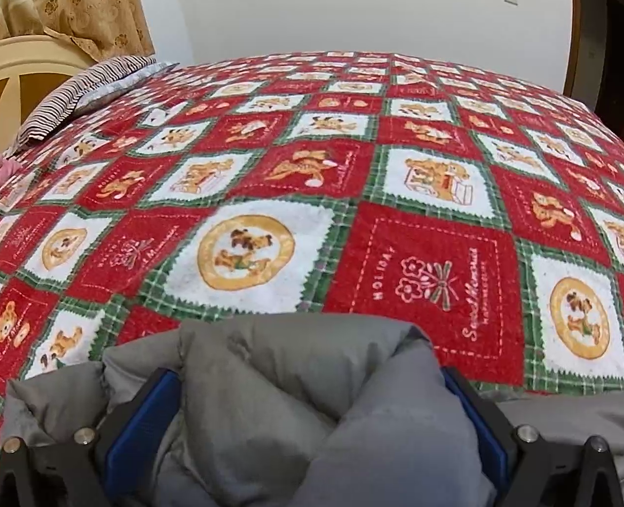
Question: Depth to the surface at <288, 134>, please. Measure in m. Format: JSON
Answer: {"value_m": 0.29}

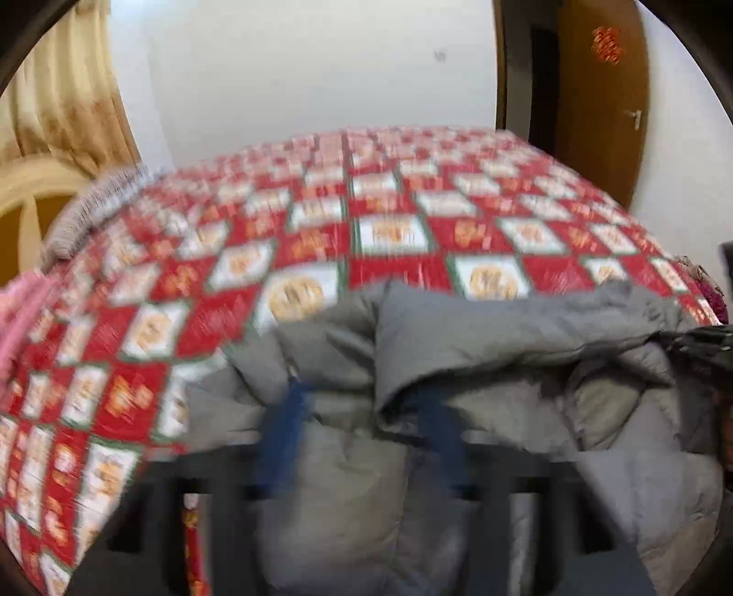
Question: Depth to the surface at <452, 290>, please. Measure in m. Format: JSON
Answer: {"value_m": 0.25}

